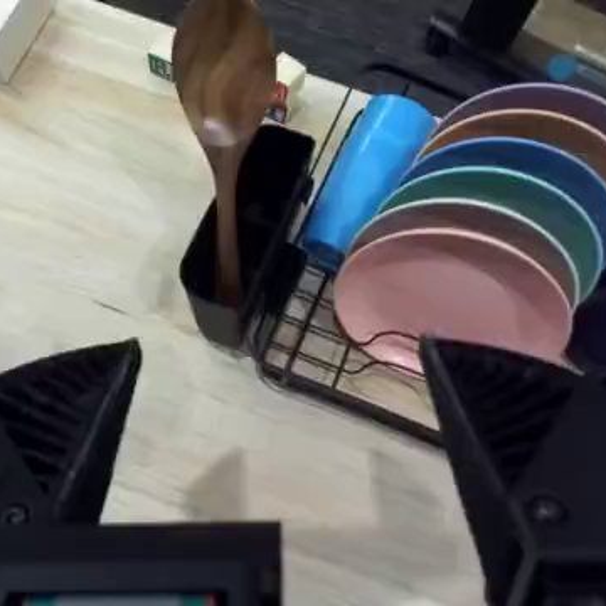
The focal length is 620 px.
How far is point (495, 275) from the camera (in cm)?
44.8
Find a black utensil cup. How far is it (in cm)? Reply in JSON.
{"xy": [273, 175], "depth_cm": 51.4}
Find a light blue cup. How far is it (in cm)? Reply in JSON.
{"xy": [393, 128], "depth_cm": 52.5}
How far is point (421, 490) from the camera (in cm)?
50.6
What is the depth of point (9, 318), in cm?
52.4
